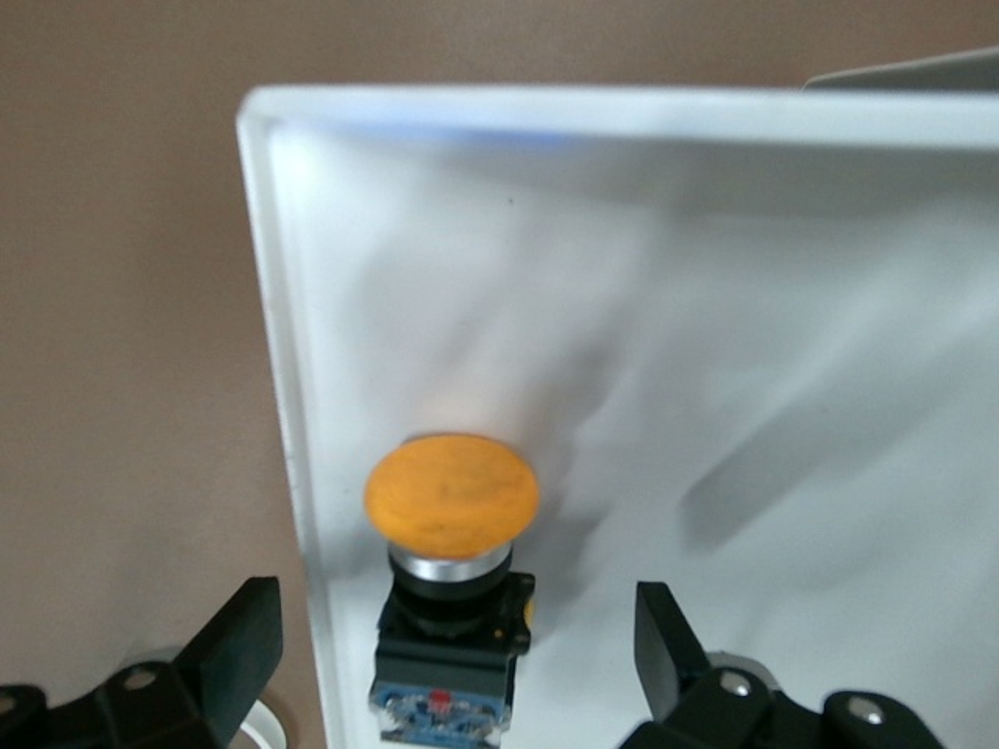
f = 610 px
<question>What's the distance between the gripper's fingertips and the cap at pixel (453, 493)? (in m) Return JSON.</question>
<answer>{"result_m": 0.030}</answer>
